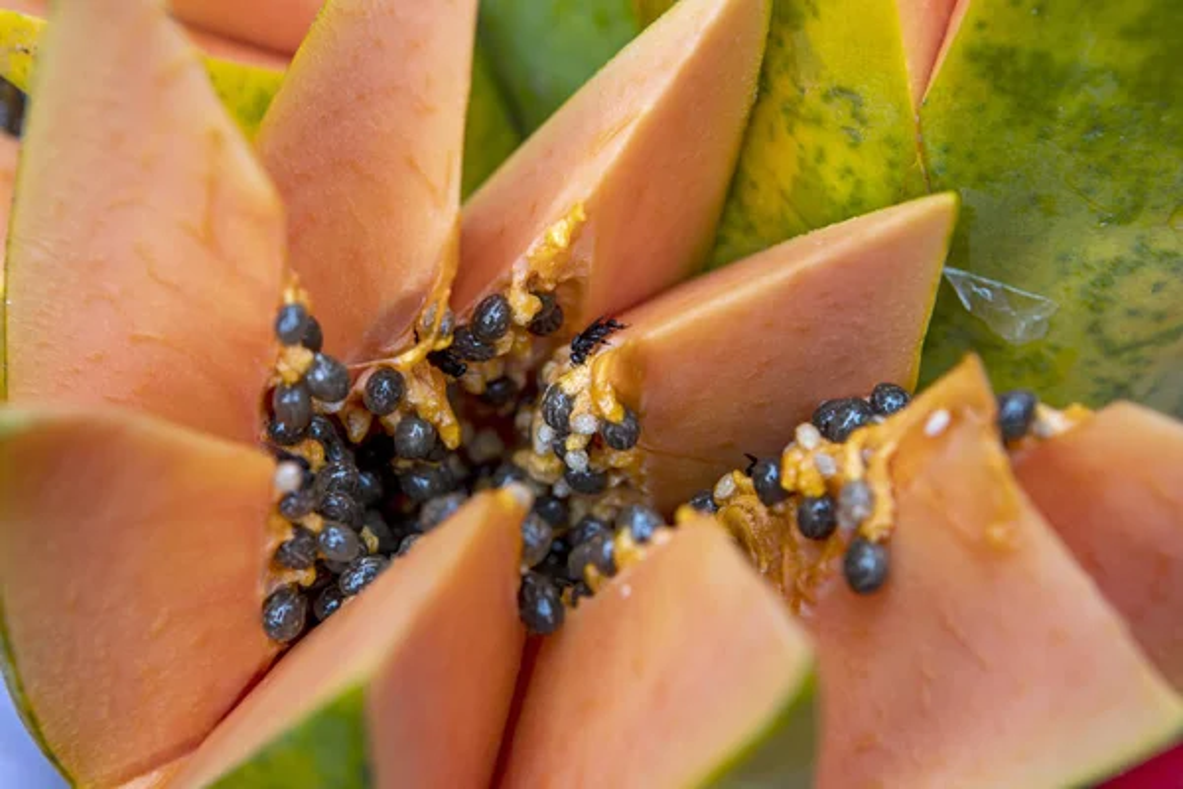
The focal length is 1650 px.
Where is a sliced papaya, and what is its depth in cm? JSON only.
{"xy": [769, 342], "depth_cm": 21.9}
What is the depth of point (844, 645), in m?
0.198
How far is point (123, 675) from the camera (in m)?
0.195
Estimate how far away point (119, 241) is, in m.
0.196
